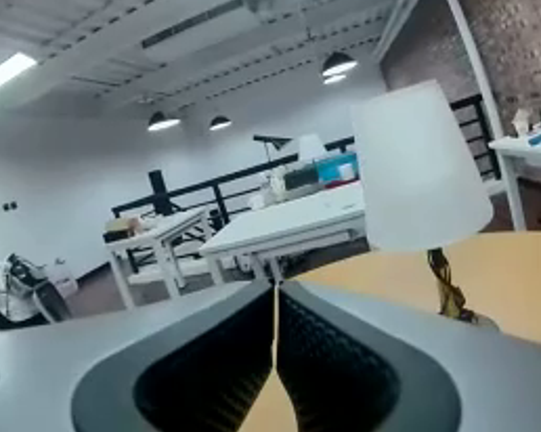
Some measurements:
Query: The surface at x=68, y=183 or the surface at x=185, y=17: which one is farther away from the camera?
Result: the surface at x=68, y=183
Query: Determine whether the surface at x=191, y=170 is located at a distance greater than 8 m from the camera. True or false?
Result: false
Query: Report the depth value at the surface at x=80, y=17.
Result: about 2.76 m
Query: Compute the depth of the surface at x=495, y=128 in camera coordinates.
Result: about 2.65 m
